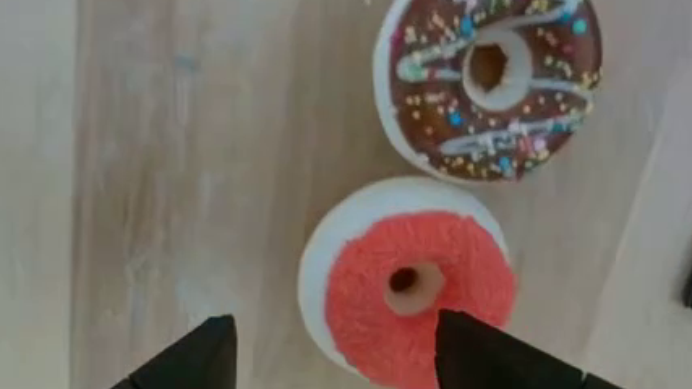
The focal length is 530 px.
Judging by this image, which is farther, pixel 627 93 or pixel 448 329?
pixel 627 93

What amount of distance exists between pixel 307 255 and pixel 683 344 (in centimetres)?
12.4

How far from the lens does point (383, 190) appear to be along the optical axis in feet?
0.407

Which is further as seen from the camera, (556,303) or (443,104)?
(556,303)

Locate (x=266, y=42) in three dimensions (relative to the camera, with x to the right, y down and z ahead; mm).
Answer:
(-19, -34, 121)

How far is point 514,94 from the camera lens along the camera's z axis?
121 millimetres

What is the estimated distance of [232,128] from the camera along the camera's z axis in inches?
4.88

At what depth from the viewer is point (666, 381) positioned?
172 millimetres

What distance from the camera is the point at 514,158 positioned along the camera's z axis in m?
0.119

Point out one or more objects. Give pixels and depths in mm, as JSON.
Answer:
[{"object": "tiny red donut", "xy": [409, 281], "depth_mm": 126}, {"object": "tiny brown sprinkled donut", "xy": [498, 64], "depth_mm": 125}]

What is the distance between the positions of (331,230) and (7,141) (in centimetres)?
7.8

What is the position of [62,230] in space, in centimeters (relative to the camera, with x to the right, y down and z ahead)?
(-6.9, 0.9, 12.0)

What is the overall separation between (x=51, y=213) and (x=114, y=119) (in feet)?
0.092

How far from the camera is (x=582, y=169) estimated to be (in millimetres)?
147

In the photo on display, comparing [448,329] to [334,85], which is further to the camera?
[334,85]

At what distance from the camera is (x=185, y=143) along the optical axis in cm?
12.2

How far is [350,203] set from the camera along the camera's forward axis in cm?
12.5

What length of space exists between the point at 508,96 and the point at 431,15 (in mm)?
26
